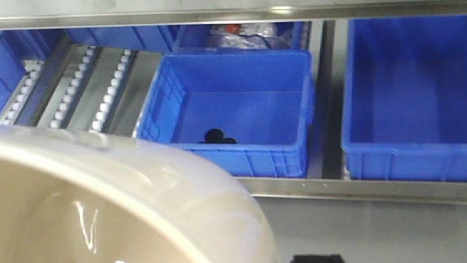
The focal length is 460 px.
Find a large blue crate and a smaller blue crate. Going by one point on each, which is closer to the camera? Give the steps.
Large blue crate: at (423, 120), depth ≈ 119.6 cm
Smaller blue crate: at (252, 95), depth ≈ 132.3 cm
Compare the depths: 119.6 < 132.3
Closer: large blue crate
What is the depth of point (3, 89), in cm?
143.8
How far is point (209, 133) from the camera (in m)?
1.280
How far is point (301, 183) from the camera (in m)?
1.175
